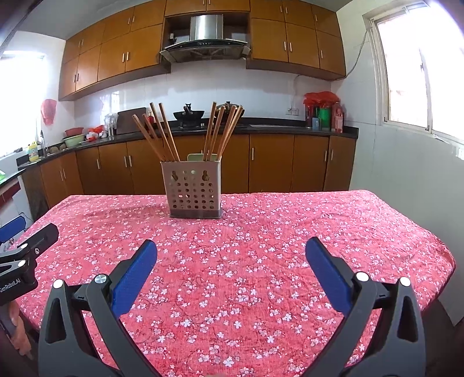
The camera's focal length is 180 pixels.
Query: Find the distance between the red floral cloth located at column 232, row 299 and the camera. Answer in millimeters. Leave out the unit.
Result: 221
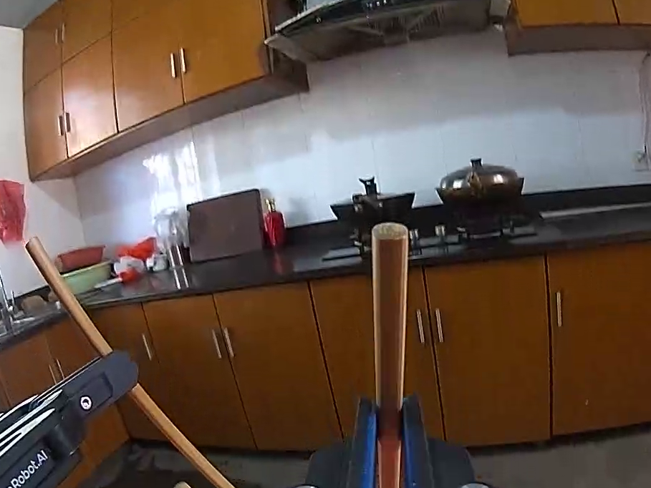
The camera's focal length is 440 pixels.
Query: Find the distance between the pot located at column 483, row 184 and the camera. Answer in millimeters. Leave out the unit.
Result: 1447
